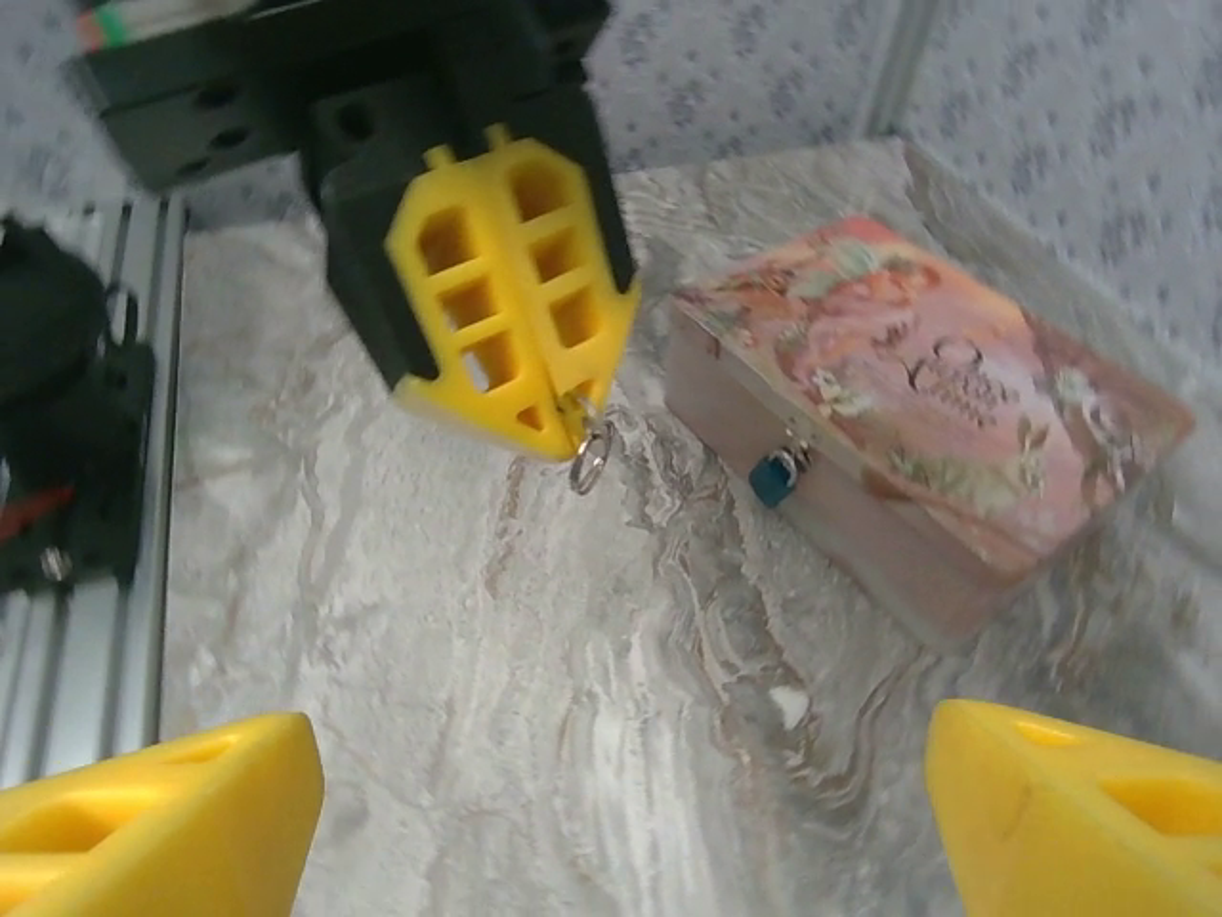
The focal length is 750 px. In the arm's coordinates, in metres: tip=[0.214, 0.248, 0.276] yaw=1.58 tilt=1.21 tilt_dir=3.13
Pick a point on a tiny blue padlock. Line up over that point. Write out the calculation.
Tiny blue padlock: at (774, 474)
Spot straight below the gripper: below the image
Offset right in the image ≈ 0.101 m
Offset up in the image ≈ 0.241 m
Image right, in the arm's axes = (cos(yaw), sin(yaw)) = (cos(1.58), sin(1.58)) = (-0.009, 1.000)
Image up, in the arm's axes = (-sin(yaw), cos(yaw)) = (-1.000, -0.009)
Move = offset right × image right + offset up × image up = 0.101 × (-0.009, 1.000) + 0.241 × (-1.000, -0.009) = (-0.242, 0.099) m
New position = tip + move = (0.214, 0.248) + (-0.242, 0.099) = (-0.028, 0.347) m
Distance to move = √((-0.242)² + 0.099²) = 0.261 m
Already lined up (within 0.02 m)? 0.261 ≥ 0.02, so no
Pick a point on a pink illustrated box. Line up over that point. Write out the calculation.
Pink illustrated box: at (936, 428)
Spot straight below the gripper: below the image
Offset right in the image ≈ 0.173 m
Offset up in the image ≈ 0.232 m
Image right, in the arm's axes = (cos(yaw), sin(yaw)) = (cos(1.58), sin(1.58)) = (-0.009, 1.000)
Image up, in the arm's axes = (-sin(yaw), cos(yaw)) = (-1.000, -0.009)
Move = offset right × image right + offset up × image up = 0.173 × (-0.009, 1.000) + 0.232 × (-1.000, -0.009) = (-0.234, 0.171) m
New position = tip + move = (0.214, 0.248) + (-0.234, 0.171) = (-0.020, 0.419) m
Distance to move = √((-0.234)² + 0.171²) = 0.290 m
Already lined up (within 0.02 m)? 0.290 ≥ 0.02, so no
